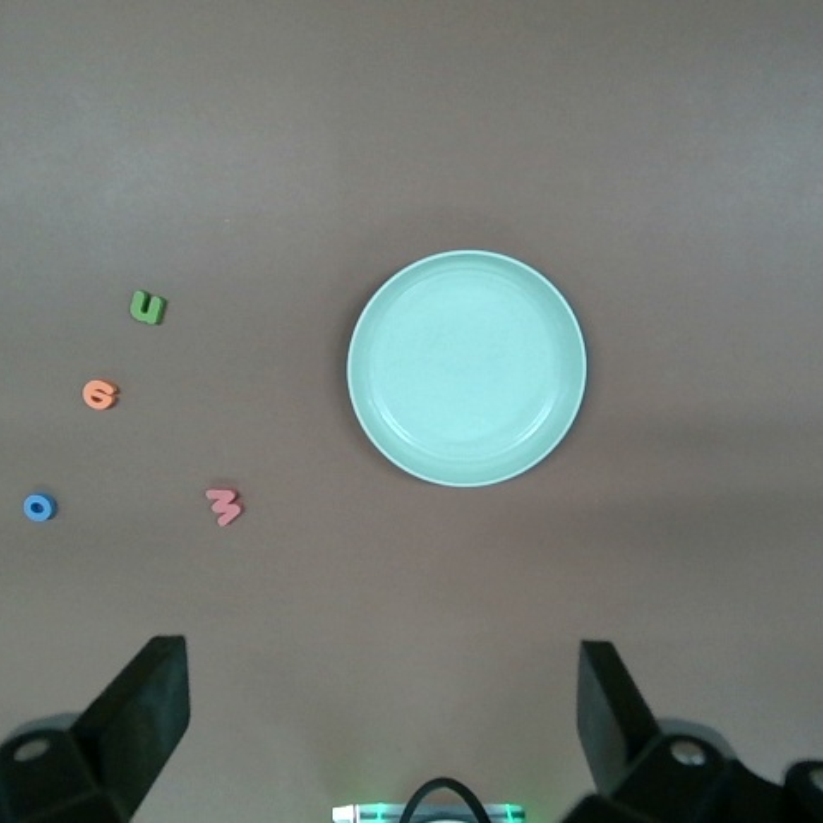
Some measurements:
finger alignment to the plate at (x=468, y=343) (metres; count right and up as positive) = 0.05, 0.07
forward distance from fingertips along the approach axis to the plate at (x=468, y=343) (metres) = 0.41
